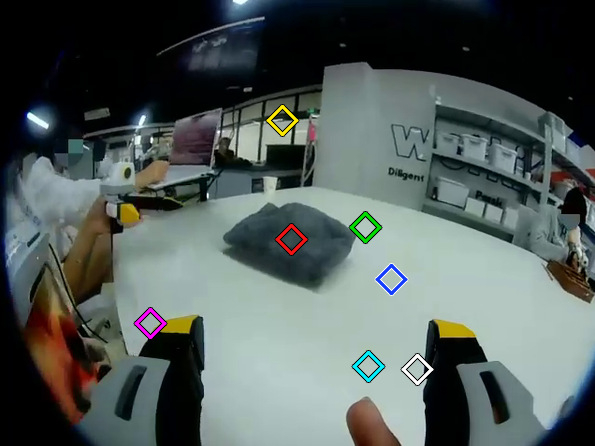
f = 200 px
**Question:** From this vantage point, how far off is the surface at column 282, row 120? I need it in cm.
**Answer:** 382.3

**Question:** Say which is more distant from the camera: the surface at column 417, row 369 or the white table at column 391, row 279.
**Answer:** white table at column 391, row 279

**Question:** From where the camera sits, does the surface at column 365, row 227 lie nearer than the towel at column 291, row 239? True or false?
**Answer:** false

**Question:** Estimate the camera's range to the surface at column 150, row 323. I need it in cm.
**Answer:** 17.9

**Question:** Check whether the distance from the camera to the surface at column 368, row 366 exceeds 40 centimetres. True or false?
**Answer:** false

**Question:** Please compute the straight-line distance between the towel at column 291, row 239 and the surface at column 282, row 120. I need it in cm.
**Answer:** 415.9

